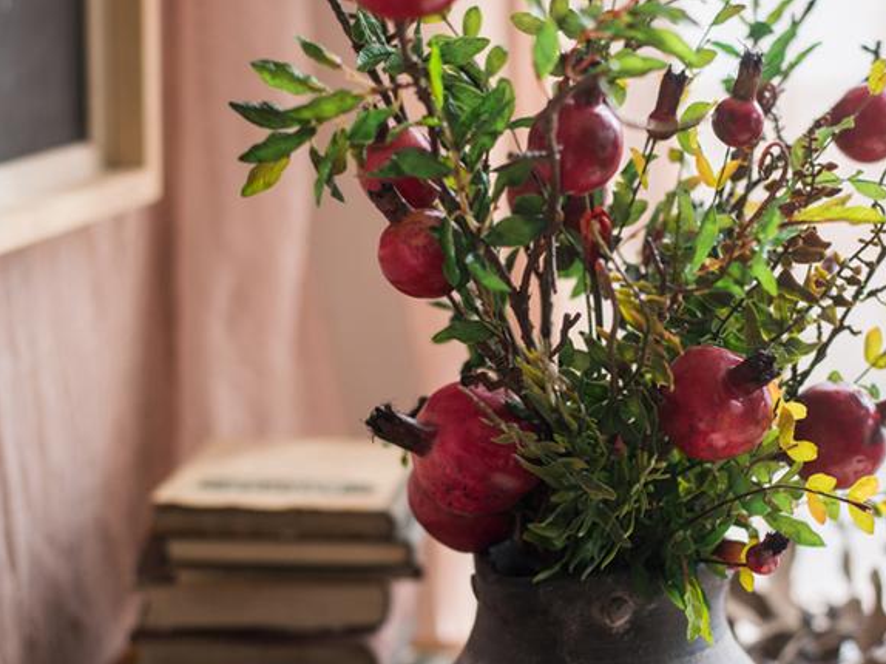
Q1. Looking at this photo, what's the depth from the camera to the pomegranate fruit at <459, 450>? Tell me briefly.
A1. 125cm from the camera.

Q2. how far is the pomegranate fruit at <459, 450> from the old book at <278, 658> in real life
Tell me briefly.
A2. Just about 67cm.

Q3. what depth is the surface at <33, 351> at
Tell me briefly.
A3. Roughly 187cm.

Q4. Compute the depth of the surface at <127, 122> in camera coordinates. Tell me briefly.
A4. Somewhere near 199cm.

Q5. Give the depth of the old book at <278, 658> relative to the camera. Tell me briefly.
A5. That's 186cm.

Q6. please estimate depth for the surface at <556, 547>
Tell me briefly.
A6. Roughly 125cm.

